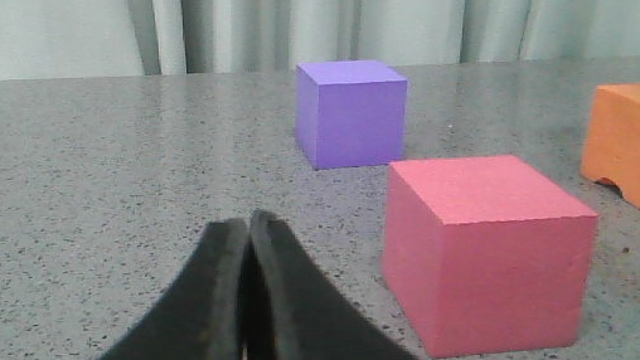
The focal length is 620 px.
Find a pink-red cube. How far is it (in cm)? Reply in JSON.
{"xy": [486, 251], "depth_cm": 22.8}
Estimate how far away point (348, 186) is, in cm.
38.7
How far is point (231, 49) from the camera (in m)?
0.66
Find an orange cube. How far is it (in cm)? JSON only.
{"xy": [619, 142], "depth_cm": 36.8}
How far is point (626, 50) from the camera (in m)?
0.74
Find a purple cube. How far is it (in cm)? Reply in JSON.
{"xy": [352, 113], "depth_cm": 40.4}
